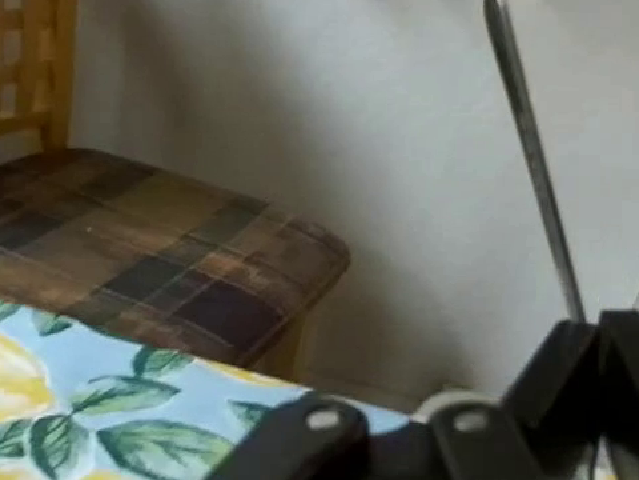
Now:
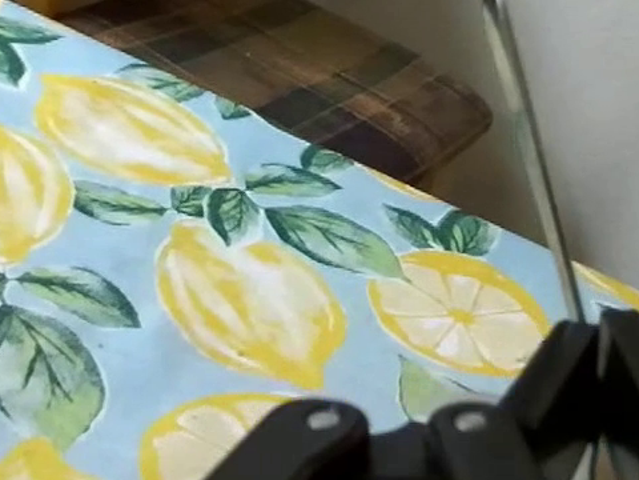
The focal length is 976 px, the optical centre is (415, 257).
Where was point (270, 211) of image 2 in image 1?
[102, 433]
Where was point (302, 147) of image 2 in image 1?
[133, 352]
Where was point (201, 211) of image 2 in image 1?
[22, 449]
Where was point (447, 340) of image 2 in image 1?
out of view
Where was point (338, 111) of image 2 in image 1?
[191, 274]
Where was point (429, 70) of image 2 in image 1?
[280, 216]
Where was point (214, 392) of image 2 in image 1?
out of view
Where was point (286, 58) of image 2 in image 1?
[130, 226]
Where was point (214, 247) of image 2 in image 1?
out of view
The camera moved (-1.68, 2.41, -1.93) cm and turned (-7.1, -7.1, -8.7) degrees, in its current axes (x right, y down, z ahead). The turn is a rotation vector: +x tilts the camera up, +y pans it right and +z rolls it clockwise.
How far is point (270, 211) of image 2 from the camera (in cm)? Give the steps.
Same point in image 1: (102, 433)
Lens distortion: small
With the camera's turn undone = (102, 433) rotated by (7.1, 7.1, 8.7) degrees = (221, 269)
Parallax in y = 269 - 211 = 58 px
Pixels from centre = 269 - 257 = 12 px
Depth = (focal length * move down - pixels from centre * move ahead) / parallax = (976 * 2.41 - 12 * (-1.93)) / 58 = (2352.16 - (-23.16)) / 58 = 2375.32 / 58 = 41.0 cm
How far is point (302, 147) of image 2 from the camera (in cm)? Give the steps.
Same point in image 1: (133, 352)
Lens distortion: small
With the camera's turn undone = (133, 352) rotated by (7.1, 7.1, 8.7) degrees = (259, 197)
Parallax in y = 197 - 147 = 50 px
Pixels from centre = 197 - 257 = -60 px
Depth = (focal length * move down - pixels from centre * move ahead) / parallax = (976 * 2.41 - (-60) * (-1.93)) / 50 = (2352.16 - 115.8) / 50 = 2236.36 / 50 = 44.7 cm
